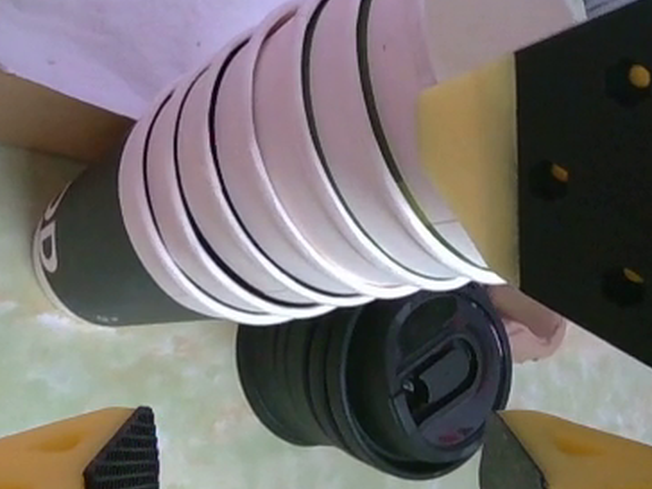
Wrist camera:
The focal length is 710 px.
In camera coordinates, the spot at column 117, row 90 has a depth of 30.0 cm.
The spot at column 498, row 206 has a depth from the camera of 10.6 cm.
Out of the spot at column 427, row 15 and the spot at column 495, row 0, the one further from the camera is the spot at column 495, row 0.
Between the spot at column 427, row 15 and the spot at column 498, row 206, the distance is 5.0 cm.
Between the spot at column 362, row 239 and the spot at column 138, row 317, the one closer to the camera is the spot at column 362, row 239.
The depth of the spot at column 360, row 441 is 27.8 cm.
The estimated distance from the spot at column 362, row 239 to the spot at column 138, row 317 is 13.2 cm.
